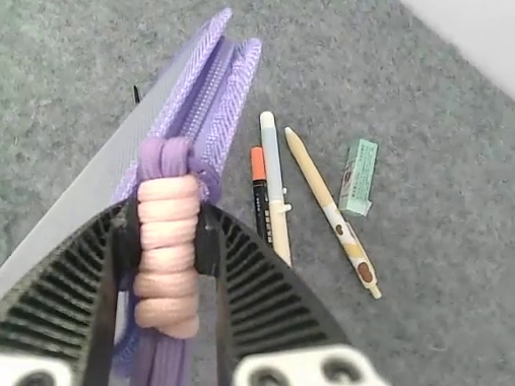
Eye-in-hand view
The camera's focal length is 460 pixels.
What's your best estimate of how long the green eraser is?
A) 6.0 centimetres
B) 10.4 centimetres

A

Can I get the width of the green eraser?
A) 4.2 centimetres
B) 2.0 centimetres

B

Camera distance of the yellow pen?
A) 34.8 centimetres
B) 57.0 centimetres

A

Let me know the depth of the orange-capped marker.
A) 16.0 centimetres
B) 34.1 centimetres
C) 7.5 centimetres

B

